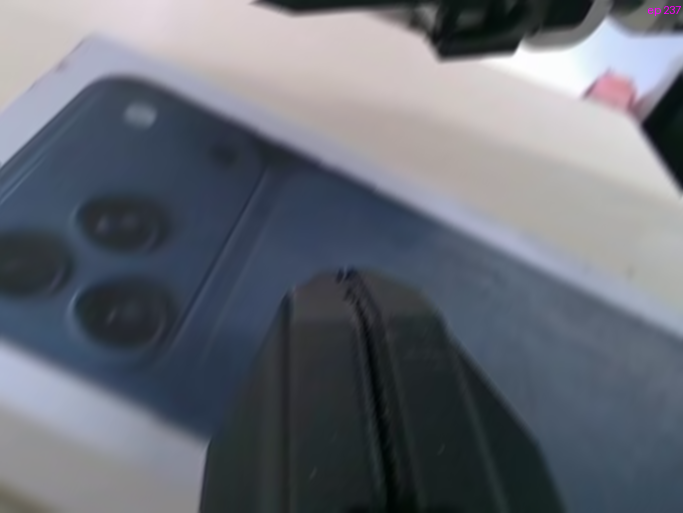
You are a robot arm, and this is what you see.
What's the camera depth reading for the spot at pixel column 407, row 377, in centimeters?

About 6.9 centimetres.

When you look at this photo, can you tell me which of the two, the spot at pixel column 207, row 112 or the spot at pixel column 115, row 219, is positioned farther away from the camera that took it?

That's the spot at pixel column 207, row 112.

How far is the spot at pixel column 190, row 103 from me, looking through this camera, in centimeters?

21.0 centimetres, roughly.

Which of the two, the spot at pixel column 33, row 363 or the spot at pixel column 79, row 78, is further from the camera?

The spot at pixel column 79, row 78.

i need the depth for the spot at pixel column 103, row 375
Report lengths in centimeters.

Somewhere near 12.6 centimetres.

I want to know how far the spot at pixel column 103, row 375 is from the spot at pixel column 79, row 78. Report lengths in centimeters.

The distance is about 11.3 centimetres.

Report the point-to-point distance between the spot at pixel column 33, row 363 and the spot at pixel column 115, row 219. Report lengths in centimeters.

It comes to 4.3 centimetres.

